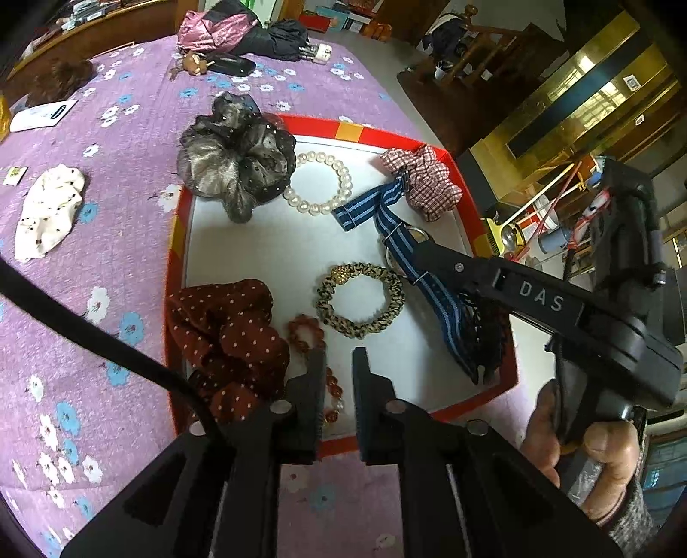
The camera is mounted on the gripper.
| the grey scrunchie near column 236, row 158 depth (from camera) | 16 cm. |
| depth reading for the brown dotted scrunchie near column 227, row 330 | 13 cm. |
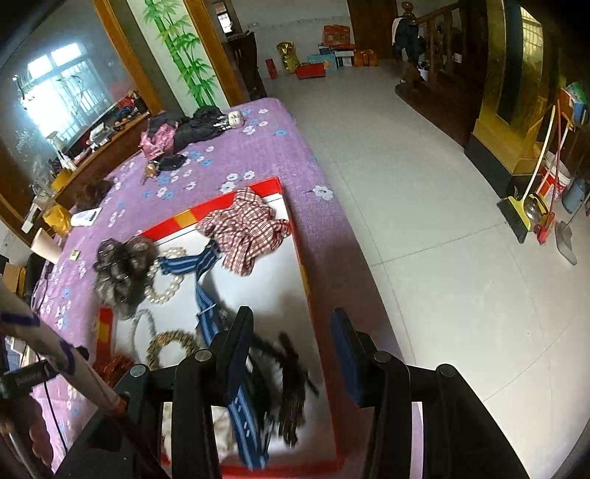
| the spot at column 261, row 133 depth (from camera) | 37 cm. |
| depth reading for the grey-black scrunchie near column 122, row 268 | 21 cm. |
